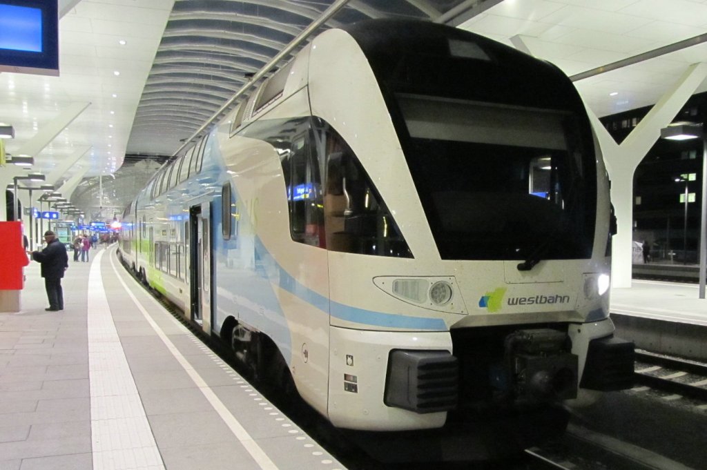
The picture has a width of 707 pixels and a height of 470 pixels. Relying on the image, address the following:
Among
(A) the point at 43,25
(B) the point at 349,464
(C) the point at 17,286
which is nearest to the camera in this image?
(B) the point at 349,464

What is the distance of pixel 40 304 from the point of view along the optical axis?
12844 mm

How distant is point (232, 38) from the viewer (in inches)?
688

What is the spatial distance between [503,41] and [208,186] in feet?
26.8

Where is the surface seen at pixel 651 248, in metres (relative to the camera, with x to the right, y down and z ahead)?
(19.66, 0.87, 38.47)

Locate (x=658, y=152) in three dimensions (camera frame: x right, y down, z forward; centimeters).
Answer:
(2772, -747, 5300)

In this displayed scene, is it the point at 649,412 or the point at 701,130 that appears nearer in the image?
the point at 649,412

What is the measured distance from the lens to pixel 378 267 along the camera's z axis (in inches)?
147

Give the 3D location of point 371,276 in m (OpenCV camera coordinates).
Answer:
(0.12, 0.26, 3.72)

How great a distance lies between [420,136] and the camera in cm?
399

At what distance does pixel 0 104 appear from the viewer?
70.0 ft

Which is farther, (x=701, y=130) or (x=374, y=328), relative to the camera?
(x=701, y=130)

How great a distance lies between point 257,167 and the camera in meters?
5.48

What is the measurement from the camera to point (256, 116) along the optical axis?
5656 mm

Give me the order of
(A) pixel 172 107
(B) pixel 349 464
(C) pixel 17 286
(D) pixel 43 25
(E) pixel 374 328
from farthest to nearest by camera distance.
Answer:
(A) pixel 172 107, (C) pixel 17 286, (D) pixel 43 25, (B) pixel 349 464, (E) pixel 374 328

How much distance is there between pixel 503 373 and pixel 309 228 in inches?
66.9

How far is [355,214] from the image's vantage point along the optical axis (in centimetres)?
380

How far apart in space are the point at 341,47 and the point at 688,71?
1386cm

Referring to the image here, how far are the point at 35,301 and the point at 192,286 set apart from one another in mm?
6395

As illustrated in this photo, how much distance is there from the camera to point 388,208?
3758mm

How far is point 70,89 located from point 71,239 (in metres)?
41.0

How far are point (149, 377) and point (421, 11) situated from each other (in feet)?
34.1

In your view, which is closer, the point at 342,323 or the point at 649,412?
the point at 342,323
